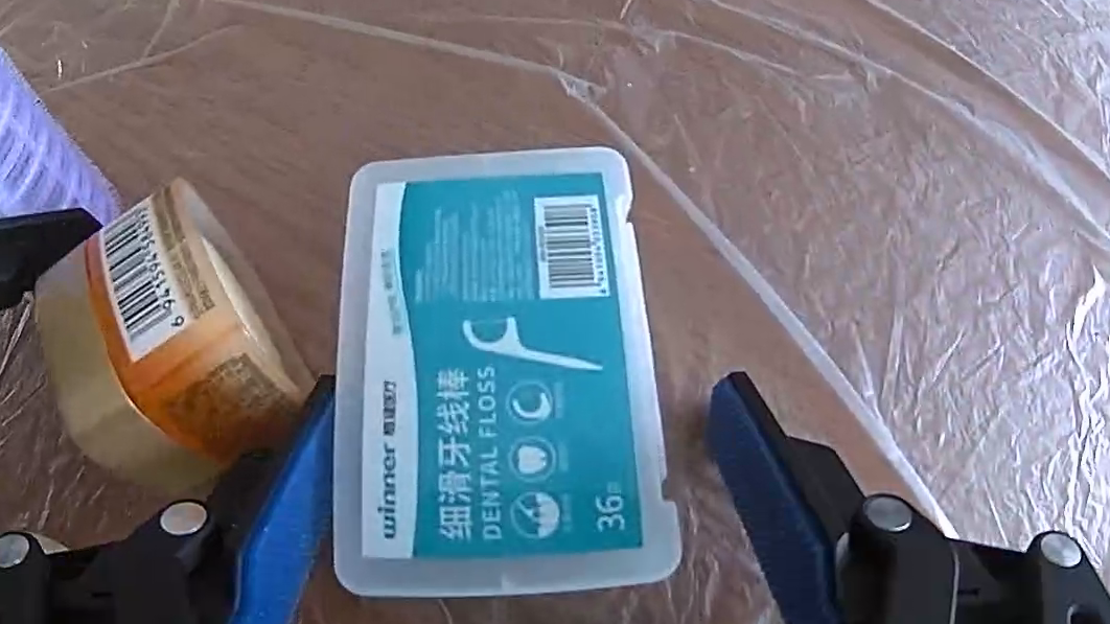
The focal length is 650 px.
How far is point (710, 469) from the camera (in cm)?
11.3
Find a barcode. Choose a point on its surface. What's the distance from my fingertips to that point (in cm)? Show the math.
Where the fingertips would meet: pixel (546, 412), depth ≈ 12.9 cm
Barcode: pixel (565, 224), depth ≈ 11.3 cm
Ahead = object depth − fingertip depth = 11.3 − 12.9 = -1.6 cm
Right of the fingertips ≈ 0.3 cm
Down from the fingertips ≈ -3.8 cm
Straight-line distance = √(ahead² + right² + down²) = √((-1.6)² + 0.3² + (-3.8)²) = 4.1 cm
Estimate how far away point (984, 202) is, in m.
0.14
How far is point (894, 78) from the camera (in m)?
0.16
